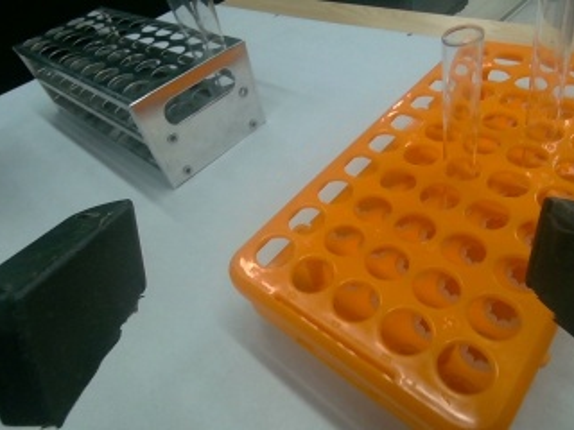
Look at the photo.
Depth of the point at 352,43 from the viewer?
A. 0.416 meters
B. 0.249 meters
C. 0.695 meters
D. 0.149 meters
A
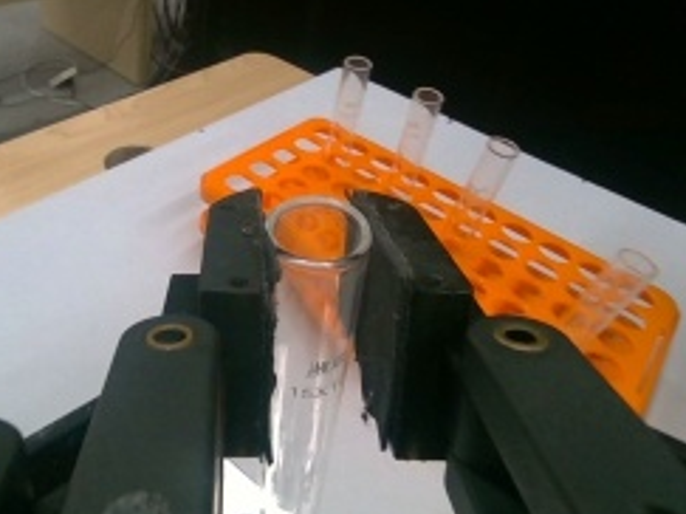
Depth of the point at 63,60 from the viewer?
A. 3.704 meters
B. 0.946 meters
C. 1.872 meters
C
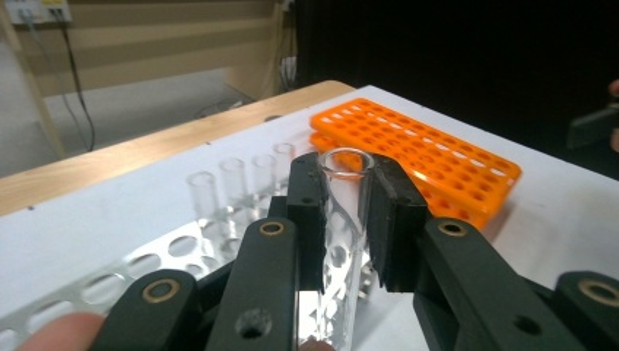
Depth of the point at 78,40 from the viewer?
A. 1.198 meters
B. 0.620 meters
A
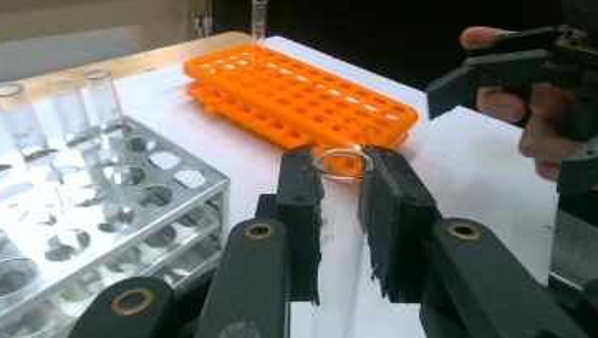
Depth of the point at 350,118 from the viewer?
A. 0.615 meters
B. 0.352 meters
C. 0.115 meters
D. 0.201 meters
B
